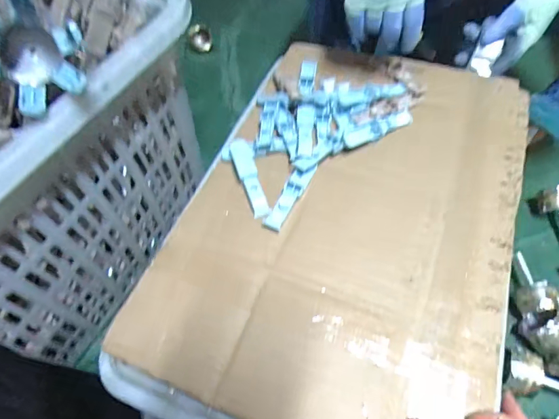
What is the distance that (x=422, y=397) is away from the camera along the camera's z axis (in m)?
0.32

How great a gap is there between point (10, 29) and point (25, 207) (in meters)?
0.18

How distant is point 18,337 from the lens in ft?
1.56

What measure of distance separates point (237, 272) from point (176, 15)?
12.91 inches

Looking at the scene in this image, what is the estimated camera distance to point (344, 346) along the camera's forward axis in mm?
337

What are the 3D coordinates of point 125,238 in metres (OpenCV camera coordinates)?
(-0.240, 0.046, 0.595)

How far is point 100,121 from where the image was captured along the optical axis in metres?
0.45

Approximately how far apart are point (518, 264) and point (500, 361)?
0.39 meters

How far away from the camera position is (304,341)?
0.34 m

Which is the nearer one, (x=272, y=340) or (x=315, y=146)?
(x=272, y=340)

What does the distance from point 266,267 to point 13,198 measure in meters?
0.25

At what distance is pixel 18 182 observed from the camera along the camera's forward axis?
35.7 centimetres

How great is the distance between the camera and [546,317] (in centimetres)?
58.2

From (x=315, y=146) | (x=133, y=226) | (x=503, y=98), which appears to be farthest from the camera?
(x=133, y=226)

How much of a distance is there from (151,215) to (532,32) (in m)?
0.63

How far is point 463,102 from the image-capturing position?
493 mm

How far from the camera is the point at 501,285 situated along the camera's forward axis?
367mm

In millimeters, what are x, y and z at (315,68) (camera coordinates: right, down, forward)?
(51, -198, 533)

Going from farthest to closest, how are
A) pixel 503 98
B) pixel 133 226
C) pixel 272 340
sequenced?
pixel 133 226 > pixel 503 98 > pixel 272 340

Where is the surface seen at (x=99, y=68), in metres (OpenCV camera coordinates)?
(-0.199, -0.157, 0.422)

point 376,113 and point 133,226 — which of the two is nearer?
point 376,113

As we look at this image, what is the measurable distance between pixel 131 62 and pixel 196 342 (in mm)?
307
